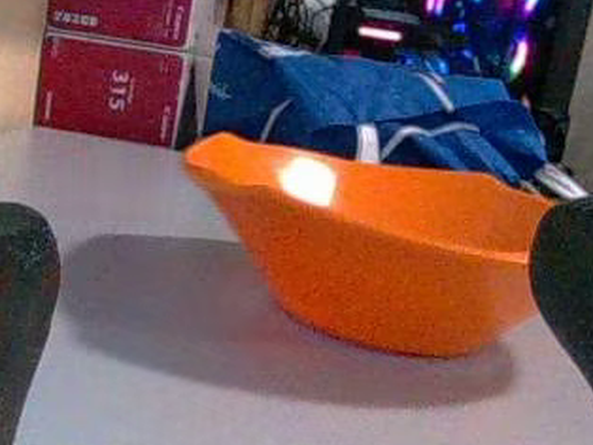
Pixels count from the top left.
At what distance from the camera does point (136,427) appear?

21.5 cm

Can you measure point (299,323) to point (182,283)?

5.8 cm

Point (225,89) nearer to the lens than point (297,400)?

No

